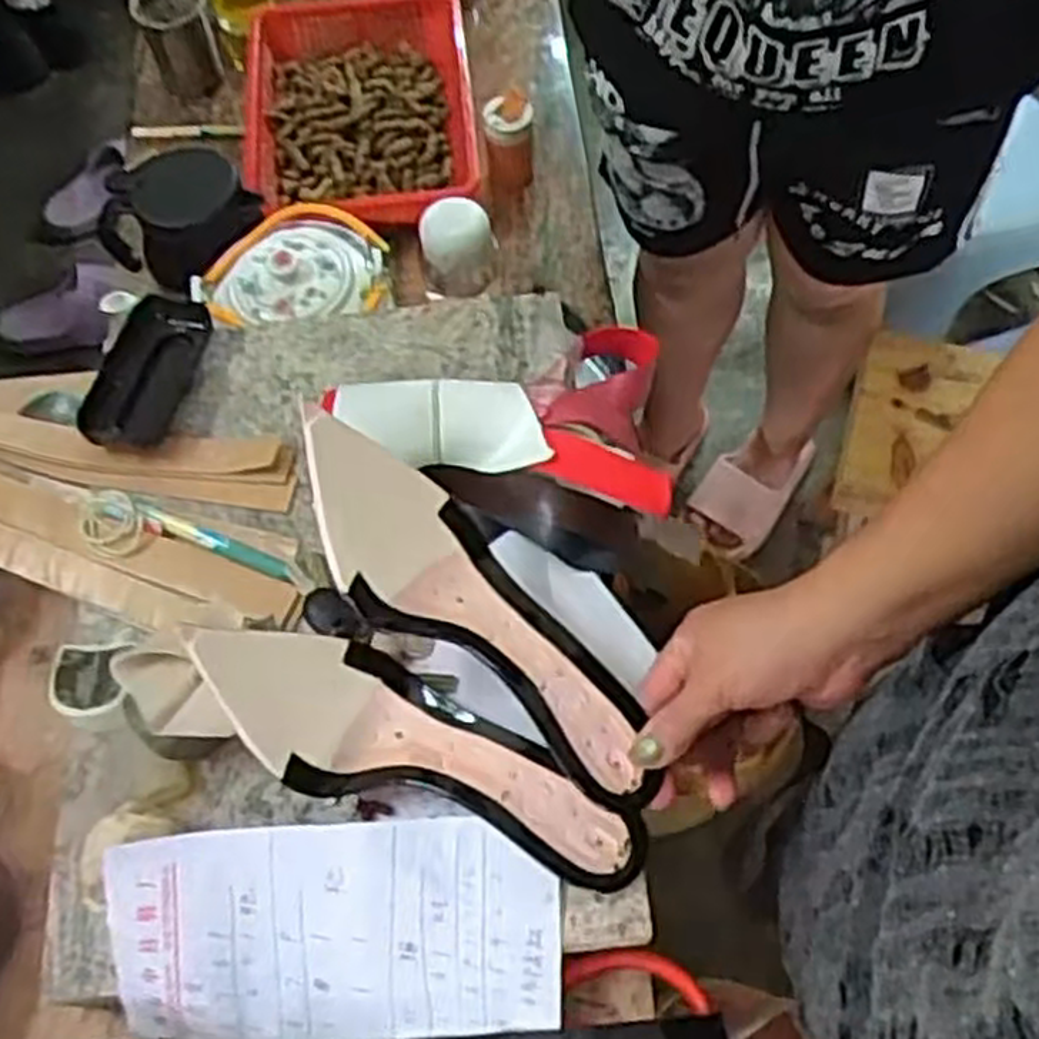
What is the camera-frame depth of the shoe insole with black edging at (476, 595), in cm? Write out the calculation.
Edge pixels: (305, 445), (653, 795)
Real span across the line of sight ≈ 24.2 cm
Span in the image = sqrt((653 - 305)^2 + (795 - 445)^2) = 494 px
Focal length ≈ 1080 px
Distance = focal length * real span / span in the image = 1080 * 24.2 / 494 = 52.9 cm
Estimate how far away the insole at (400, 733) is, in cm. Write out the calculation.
Edge pixels: (200, 677), (643, 827)
Real span across the line of sight ≈ 22.8 cm
Span in the image = sqrt((643 - 200)^2 + (827 - 677)^2) = 468 px
Distance = focal length * real span / span in the image = 1080 * 22.8 / 468 = 52.6 cm
